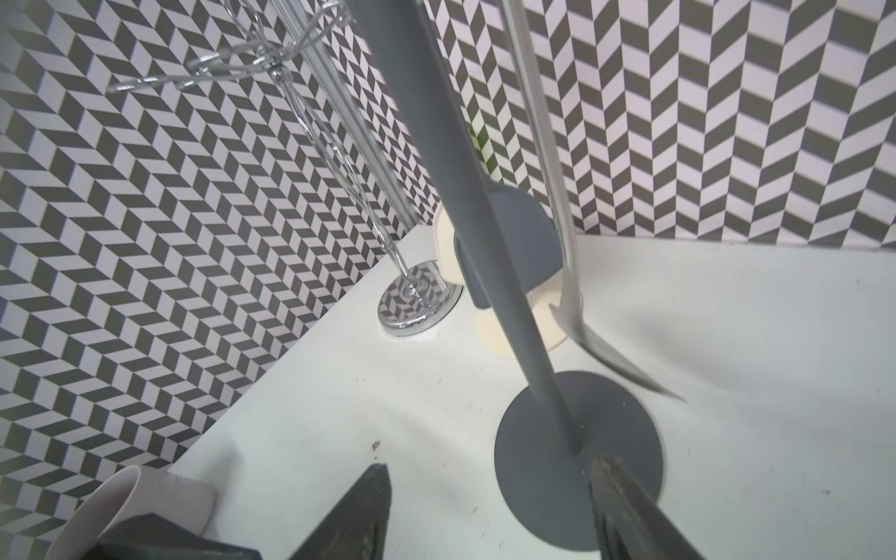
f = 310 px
**Question:** Relative to the gripper's current aim, how far over and up or down is the dark stand at pixel <542, 498>?
**Answer:** right: 60 mm / down: 166 mm

**Question:** how far do I still have to push forward to be even with the dark stand at pixel <542, 498>
**Answer:** 95 mm

